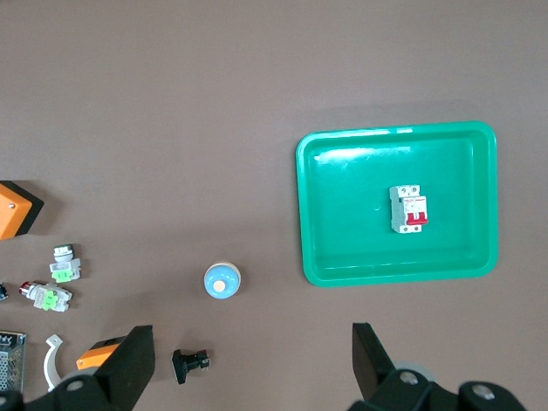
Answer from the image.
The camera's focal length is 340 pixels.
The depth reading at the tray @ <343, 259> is 603 mm.
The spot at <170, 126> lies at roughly 587 mm from the camera.
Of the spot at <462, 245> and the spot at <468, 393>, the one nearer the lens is the spot at <468, 393>.
